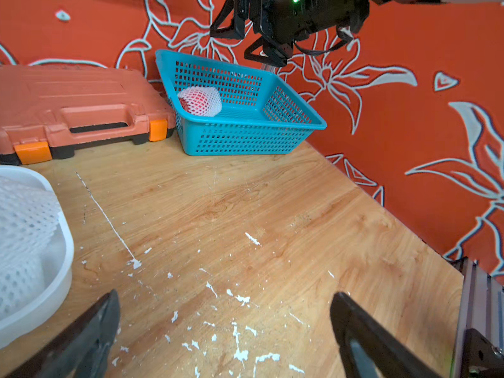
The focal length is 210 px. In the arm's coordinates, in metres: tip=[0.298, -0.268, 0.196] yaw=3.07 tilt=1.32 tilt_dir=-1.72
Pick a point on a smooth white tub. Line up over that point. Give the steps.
Smooth white tub: at (66, 255)
Spot straight below the gripper: (174, 373)
Offset right in the picture ≈ -0.116 m
Offset up in the picture ≈ 0.063 m
Picture right, in the arm's axes = (cos(yaw), sin(yaw)) = (cos(3.07), sin(3.07)) = (-0.997, 0.072)
Picture up, in the arm's axes = (-sin(yaw), cos(yaw)) = (-0.072, -0.997)
Move = offset right × picture right + offset up × picture up = -0.116 × (-0.997, 0.072) + 0.063 × (-0.072, -0.997) = (0.111, -0.071) m
New position = tip + move = (0.298, -0.268) + (0.111, -0.071) = (0.409, -0.339) m
Distance to move = √(0.111² + (-0.071)²) = 0.132 m
Lined up before moving (within 0.02 m)? 0.132 ≥ 0.02, so no
